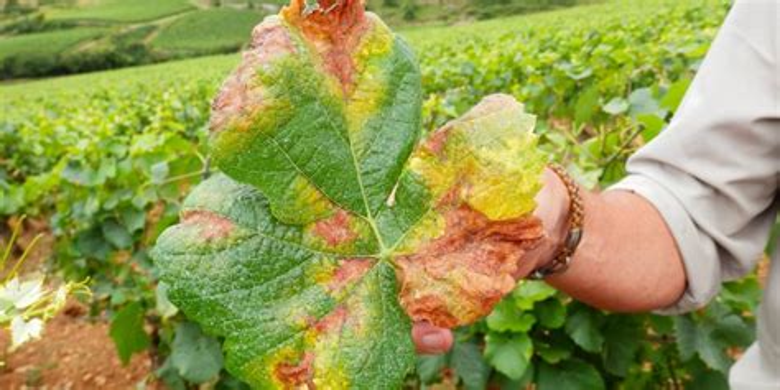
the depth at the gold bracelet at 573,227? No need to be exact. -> 86 cm
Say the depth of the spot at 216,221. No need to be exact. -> 59 cm
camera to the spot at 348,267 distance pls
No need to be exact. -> 60 cm
